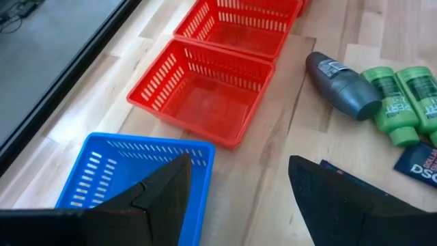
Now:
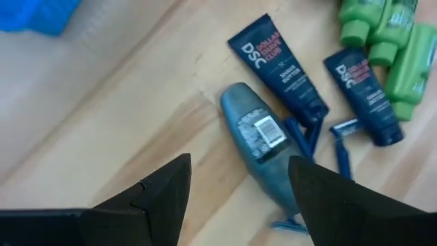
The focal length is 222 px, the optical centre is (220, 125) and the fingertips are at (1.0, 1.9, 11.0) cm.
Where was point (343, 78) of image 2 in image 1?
[426, 176]
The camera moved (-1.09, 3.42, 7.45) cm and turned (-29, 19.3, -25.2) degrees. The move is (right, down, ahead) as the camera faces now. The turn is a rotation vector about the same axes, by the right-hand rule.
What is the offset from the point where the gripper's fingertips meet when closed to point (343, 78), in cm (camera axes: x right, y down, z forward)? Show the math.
Same point in image 1: (426, 176)
Lens distortion: small
With the camera's turn undone = (426, 176) rotated by (29, -19.3, 25.2) degrees = (303, 116)
Parallax in x = 303 − 343 = -40 px
Pixels from centre = 303 − 220 = 83 px
Depth = (focal length × move right − pixels from centre × move ahead) / parallax = (222 × (-1.09) − 83 × 7.45) / (-40) = (-241.98 − 618.35) / (-40) = -860.33 / (-40) = 21.5 cm
Right of the camera ≈ 12.1 cm
Down from the camera ≈ -4.5 cm
Offset = (right, down, depth) − fingertips = (12.1, -4.5, 21.5) − (1.0, 1.9, 11.0) = (11.1, -6.4, 10.5) cm
Would the fingertips close on that exact spot? no
